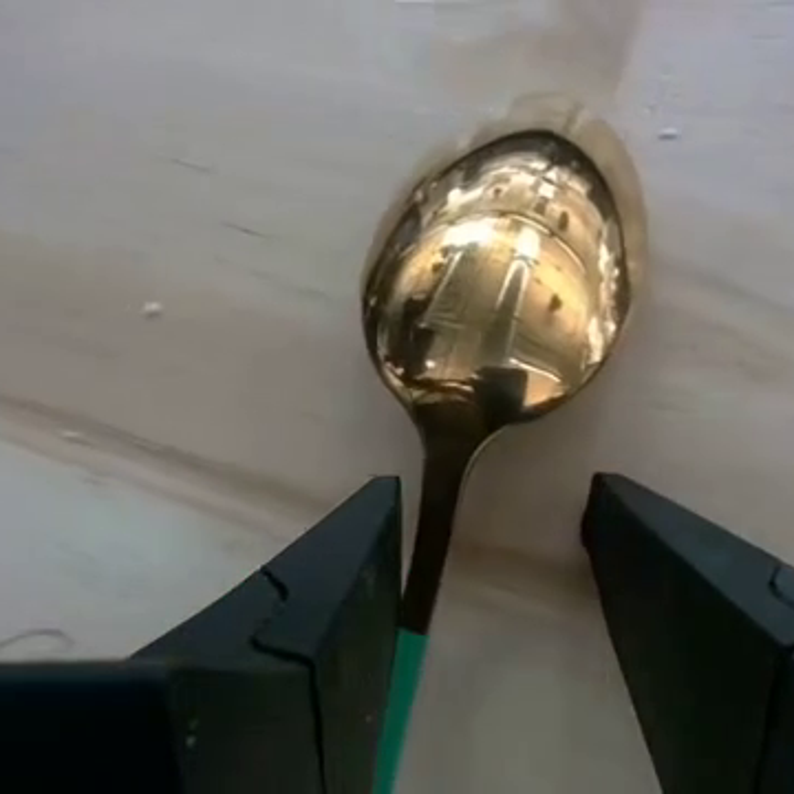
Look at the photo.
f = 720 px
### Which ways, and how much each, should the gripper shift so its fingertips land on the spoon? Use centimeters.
You'd move 0.1 centimetres to the left, 3.8 centimetres up and 1.1 centimetres forward.

